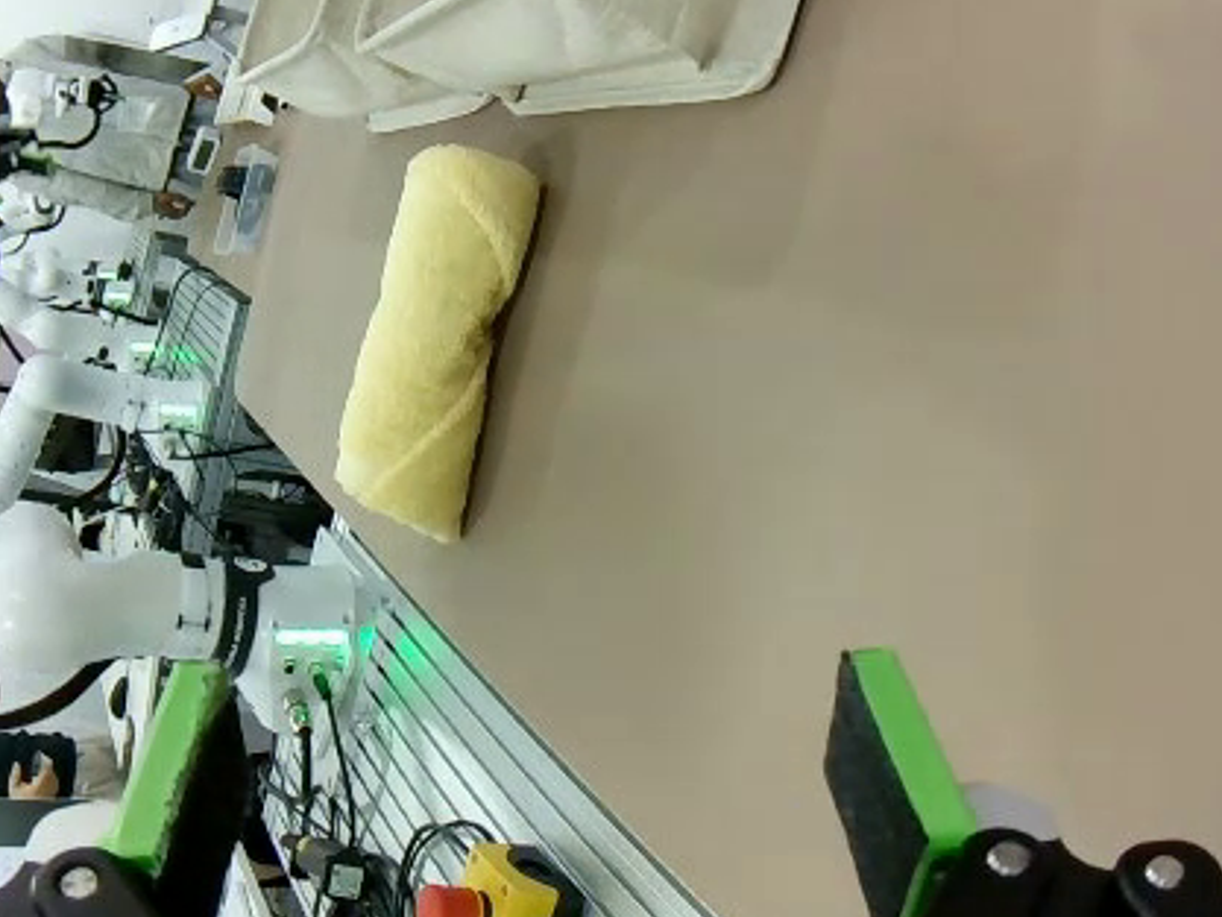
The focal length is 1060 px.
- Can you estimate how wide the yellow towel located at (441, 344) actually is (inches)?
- About 2.8 in.
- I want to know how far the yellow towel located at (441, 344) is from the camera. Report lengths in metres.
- About 0.585 m.
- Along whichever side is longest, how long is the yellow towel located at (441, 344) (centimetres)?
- About 21.3 cm.
